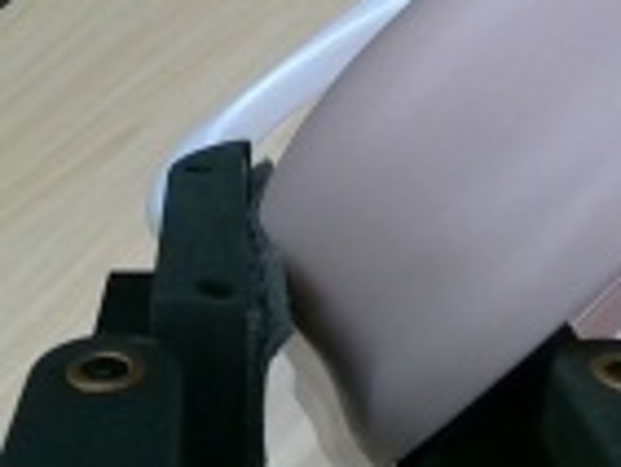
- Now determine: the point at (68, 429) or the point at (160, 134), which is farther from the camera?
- the point at (160, 134)
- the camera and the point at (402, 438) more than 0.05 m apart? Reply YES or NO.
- YES
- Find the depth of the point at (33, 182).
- around 0.423 m
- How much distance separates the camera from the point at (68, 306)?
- around 0.392 m
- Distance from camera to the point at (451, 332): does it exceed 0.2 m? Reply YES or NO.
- NO
